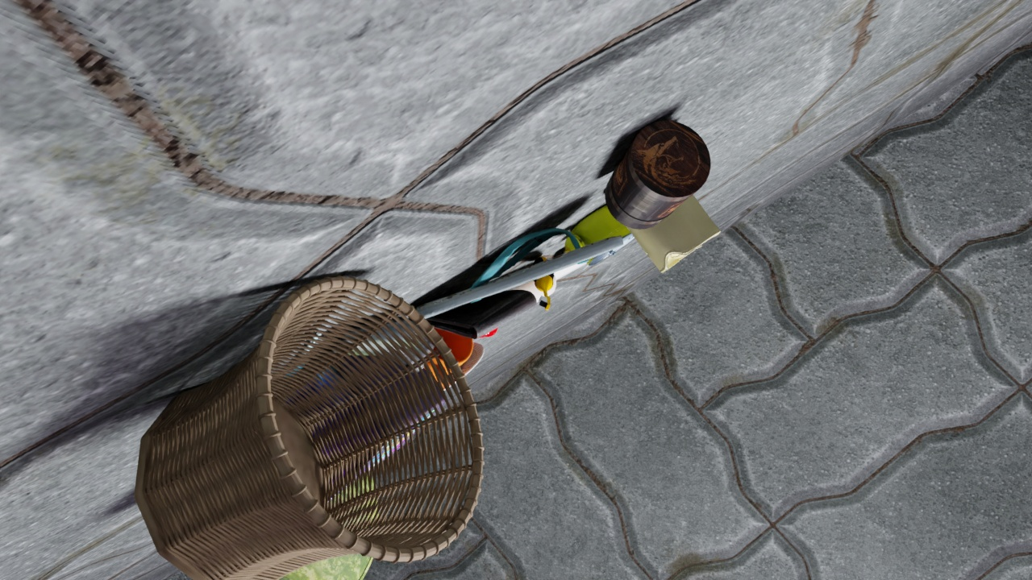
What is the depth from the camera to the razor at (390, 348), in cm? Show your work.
Edge pixels: (347, 356), (443, 364)
True size parallel to the image plane ≈ 10.5 cm
Size in the image = √((443 − 347)² + (364 − 356)²) = 96 px
Focal length ≈ 740 px
Depth = focal length × true size ÷ size in the image = 740 × 10.5 ÷ 96 = 80.9 cm
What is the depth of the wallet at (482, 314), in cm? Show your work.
Edge pixels: (435, 327), (533, 294)
True size parallel to the image plane ≈ 12.8 cm
Size in the image = √((533 − 435)² + (327 − 294)²) = 103 px
Depth = focal length × true size ÷ size in the image = 740 × 12.8 ÷ 103 = 92.0 cm
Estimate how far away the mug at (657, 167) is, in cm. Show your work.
Edge pixels: (613, 217), (697, 133)
True size parallel to the image plane ≈ 12.3 cm
Size in the image = √((697 − 613)² + (217 − 133)²) = 119 px
Depth = focal length × true size ÷ size in the image = 740 × 12.3 ÷ 119 = 76.5 cm
